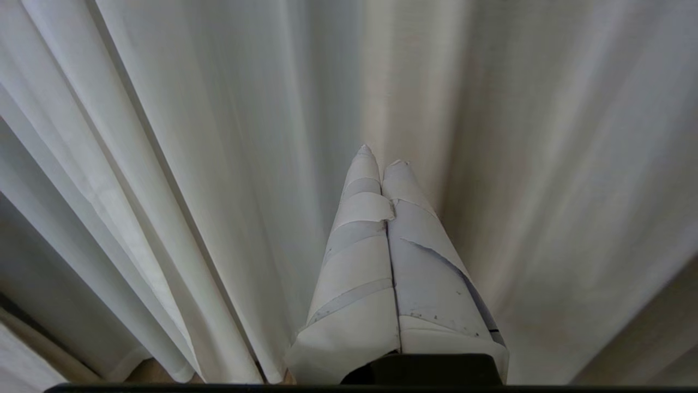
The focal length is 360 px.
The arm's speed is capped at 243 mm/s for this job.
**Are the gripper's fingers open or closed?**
Closed, or nearly so

**i need the depth for the spot at pixel column 204, row 146
Use inches. No need to be exact.**
~20 inches

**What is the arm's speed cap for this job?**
243 mm/s

**Distance of the curtains seen at column 164, row 164 from the lens in inches? No need to be exact.**
~20 inches

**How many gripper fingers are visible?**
Two

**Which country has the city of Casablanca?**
Morocco

**The spot at pixel column 100, row 157 is how far from the curtains seen at column 164, row 164 in inches? No need to be exact.**
~3 inches

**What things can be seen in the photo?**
Pale curtains, a gripper with fingers wrapped in white material, a black edge at the bottom, and a little bit of floor.

**Taking depth into account, what's the distance between the spot at pixel column 173, row 363 and the spot at pixel column 204, row 146 in inches? No need to be exact.**
~28 inches

